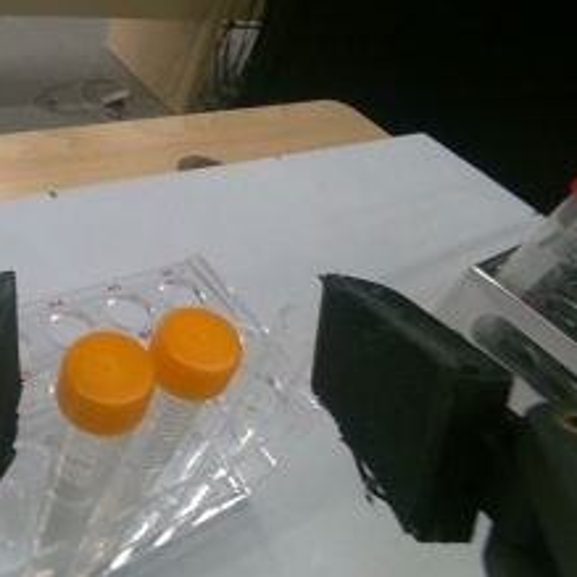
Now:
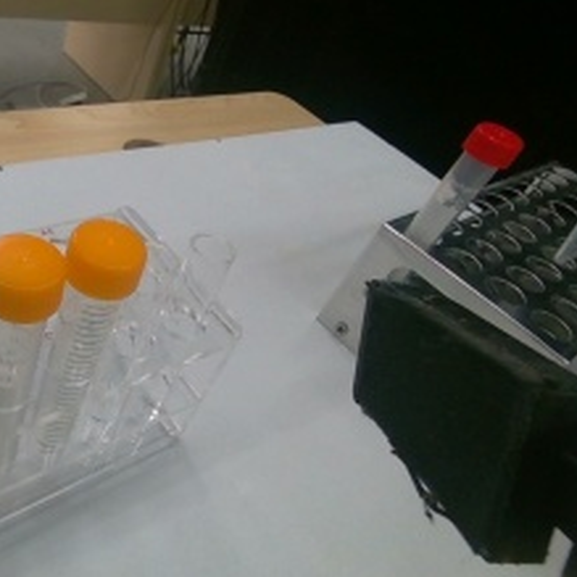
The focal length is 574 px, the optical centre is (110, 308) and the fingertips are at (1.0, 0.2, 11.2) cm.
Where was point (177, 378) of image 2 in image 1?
[254, 448]
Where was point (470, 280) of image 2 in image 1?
[573, 334]
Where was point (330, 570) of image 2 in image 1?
out of view
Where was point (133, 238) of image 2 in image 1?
[227, 332]
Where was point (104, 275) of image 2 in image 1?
[193, 374]
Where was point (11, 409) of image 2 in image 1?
[83, 503]
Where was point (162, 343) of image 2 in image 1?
[240, 418]
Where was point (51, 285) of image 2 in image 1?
[140, 396]
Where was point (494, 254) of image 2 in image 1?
out of view
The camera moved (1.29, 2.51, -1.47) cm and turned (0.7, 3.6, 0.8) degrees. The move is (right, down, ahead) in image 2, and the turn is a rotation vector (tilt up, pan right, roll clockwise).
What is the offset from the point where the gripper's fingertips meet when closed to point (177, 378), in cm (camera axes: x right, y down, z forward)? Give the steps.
In image 1: (254, 448)
Lens distortion: small
Without the rotation = (254, 448) rotated by (-0.7, -3.6, -0.8) degrees = (219, 452)
Parallax in y = 452 − 378 = 74 px
Pixels from centre = 452 − 308 = 144 px
Depth = (focal length × move down − pixels from centre × move ahead) / parallax = (574 × 2.51 − 144 × (-1.47)) / 74 = (1440.74 − (-211.68)) / 74 = 1652.42 / 74 = 22.3 cm
Right of the camera = (x − centre x) × depth / focal length = (177 − 110) × 22.3 / 574 = 2.6 cm
Down from the camera = (y − centre y) × depth / focal length = (378 − 308) × 22.3 / 574 = 2.7 cm
From the fingertips = (right, down, depth) − fingertips = (2.6, 2.7, 22.3) − (1.0, 0.2, 11.2) = (1.6, 2.5, 11.1) cm
Between the fingers? no
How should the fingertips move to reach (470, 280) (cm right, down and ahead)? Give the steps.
In image 1: (573, 334)
Lens distortion: small
Without the rotation = (573, 334) rotated by (-0.7, -3.6, -0.8) degrees = (517, 334)
Parallax in y = 334 − 280 = 54 px
Pixels from centre = 334 − 308 = 26 px
Depth = (focal length × move down − pixels from centre × move ahead) / parallax = (574 × 2.51 − 26 × (-1.47)) / 54 = (1440.74 − (-38.22)) / 54 = 1478.96 / 54 = 27.4 cm
Right of the camera = (x − centre x) × depth / focal length = (470 − 110) × 27.4 / 574 = 17.2 cm
Down from the camera = (y − centre y) × depth / focal length = (280 − 308) × 27.4 / 574 = -1.3 cm
From the fingertips = (right, down, depth) − fingertips = (17.2, -1.3, 27.4) − (1.0, 0.2, 11.2) = (16.2, -1.5, 16.2) cm
Between the fingers? no
